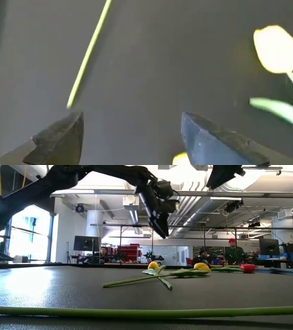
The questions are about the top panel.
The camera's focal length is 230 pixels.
- Tell me the up/down offset of the yellow tulip at <276, 49> relative to the end effector's line of sight in the wrist image. Report lengths in inches. Count down as positive.
= -0.5
- How far laterally do the gripper fingers have to travel to be aligned with the yellow tulip at <276, 49>? Report lengths in inches. Positive means right.
= 5.7
- How far ahead of the fingertips is the yellow tulip at <276, 49>, measured along the gripper's pointing direction? Report lengths in inches.
= 4.7
